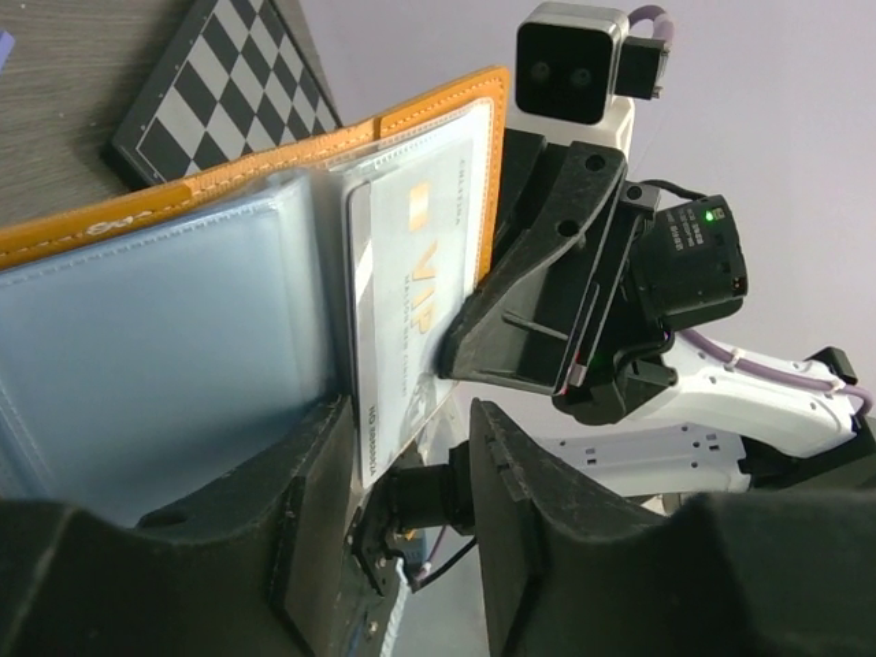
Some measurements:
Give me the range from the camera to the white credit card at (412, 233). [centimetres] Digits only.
14.5

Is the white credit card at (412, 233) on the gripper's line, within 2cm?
No

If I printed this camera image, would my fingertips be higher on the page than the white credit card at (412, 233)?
No

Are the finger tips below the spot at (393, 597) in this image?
No

